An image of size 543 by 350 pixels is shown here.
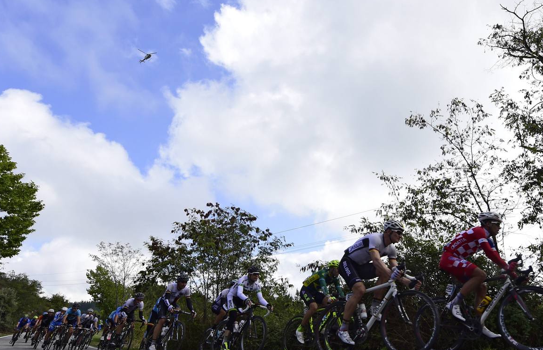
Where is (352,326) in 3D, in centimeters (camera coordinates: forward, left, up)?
(637, -112, -211)

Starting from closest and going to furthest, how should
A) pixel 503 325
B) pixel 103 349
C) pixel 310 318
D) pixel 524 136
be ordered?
1. pixel 503 325
2. pixel 310 318
3. pixel 103 349
4. pixel 524 136

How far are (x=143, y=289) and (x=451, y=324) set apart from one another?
2138 centimetres

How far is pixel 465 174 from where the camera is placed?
19.5m

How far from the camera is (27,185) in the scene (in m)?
29.2

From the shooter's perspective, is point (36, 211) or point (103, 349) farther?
point (36, 211)

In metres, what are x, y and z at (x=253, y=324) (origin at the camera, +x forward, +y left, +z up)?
(10.23, 0.39, -3.29)

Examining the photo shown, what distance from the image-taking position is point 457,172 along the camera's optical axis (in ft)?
64.3

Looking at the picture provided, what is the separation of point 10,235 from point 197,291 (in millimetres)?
12680

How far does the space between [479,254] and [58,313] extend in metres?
17.0

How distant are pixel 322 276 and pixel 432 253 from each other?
595 centimetres

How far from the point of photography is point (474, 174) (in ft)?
63.6

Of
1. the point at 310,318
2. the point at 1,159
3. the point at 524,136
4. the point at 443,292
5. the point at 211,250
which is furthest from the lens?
the point at 1,159

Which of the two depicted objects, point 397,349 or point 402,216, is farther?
point 402,216

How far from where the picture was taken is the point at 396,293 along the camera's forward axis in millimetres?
5944

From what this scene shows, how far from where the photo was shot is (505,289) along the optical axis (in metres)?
5.67

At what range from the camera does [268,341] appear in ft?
50.8

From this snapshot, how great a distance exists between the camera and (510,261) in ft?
18.1

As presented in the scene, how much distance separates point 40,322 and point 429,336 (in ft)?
75.5

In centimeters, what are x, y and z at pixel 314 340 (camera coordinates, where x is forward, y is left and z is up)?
(671, -63, -241)

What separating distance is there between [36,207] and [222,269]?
1376 cm

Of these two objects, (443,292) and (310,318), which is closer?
(310,318)

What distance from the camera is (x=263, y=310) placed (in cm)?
2025
